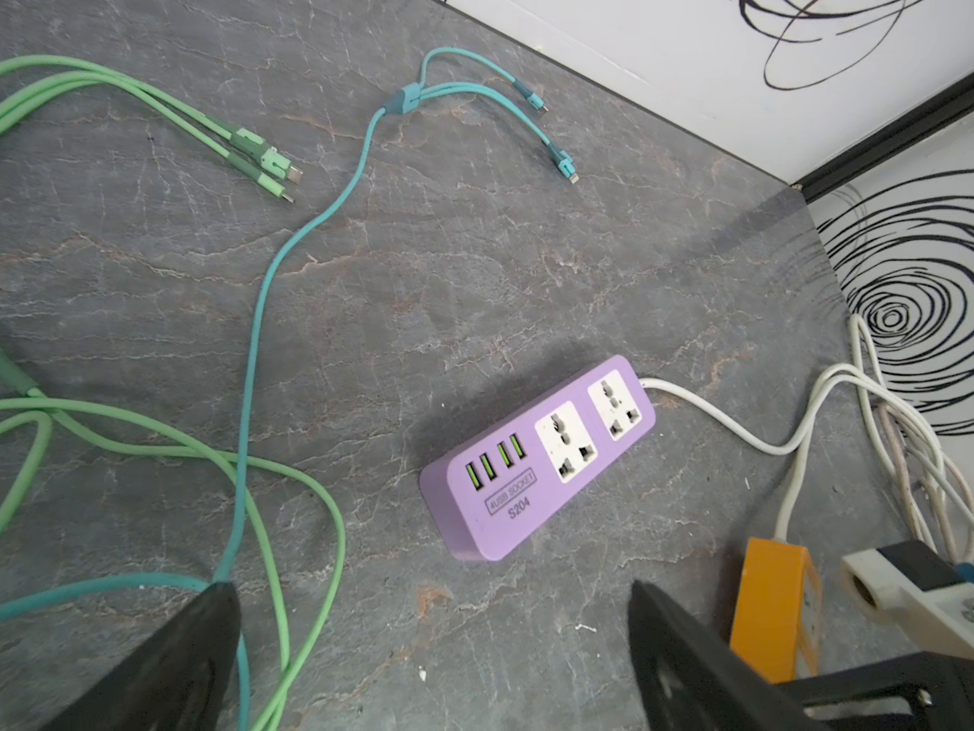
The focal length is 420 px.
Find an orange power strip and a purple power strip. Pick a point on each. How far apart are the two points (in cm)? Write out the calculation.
Orange power strip: at (775, 603), depth ≈ 25.8 cm
Purple power strip: at (540, 456), depth ≈ 22.5 cm
Offset across the image ≈ 17.9 cm
Depth offset = 25.8 - 22.5 = 3.3 cm
Total distance = √(offset across the image² + depth offset²) = √(17.9² + 3.3²) = 18.2 cm
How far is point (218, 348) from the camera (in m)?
0.200
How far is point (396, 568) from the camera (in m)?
0.204
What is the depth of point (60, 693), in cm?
14.3
